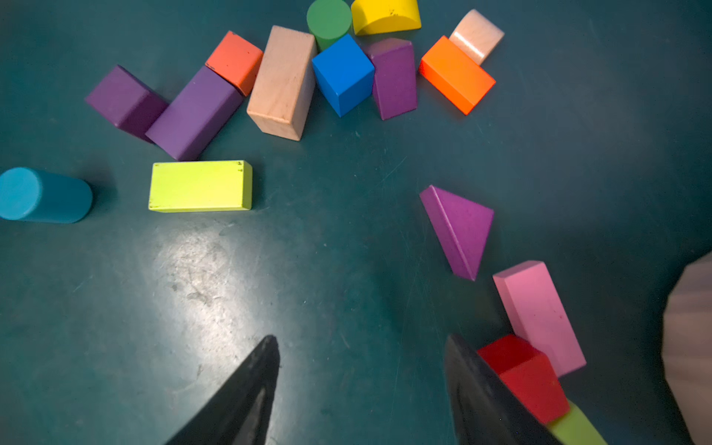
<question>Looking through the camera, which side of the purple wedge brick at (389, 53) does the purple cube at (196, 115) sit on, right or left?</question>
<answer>left</answer>
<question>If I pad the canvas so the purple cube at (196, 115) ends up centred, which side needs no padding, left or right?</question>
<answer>right</answer>
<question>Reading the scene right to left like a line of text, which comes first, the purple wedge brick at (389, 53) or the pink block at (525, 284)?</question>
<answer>the pink block</answer>
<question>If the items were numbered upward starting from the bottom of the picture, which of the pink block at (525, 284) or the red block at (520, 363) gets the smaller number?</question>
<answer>the red block</answer>
